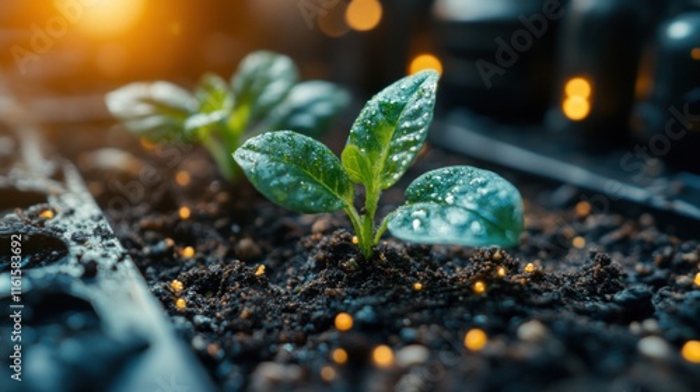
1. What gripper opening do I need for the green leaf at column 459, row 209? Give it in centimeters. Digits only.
1.8
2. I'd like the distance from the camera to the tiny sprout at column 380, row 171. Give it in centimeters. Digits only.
25.1
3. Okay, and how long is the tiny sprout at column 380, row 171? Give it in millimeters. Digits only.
73
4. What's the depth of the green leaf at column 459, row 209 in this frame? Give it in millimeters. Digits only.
228
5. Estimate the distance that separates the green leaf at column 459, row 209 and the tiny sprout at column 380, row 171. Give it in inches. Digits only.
1.2
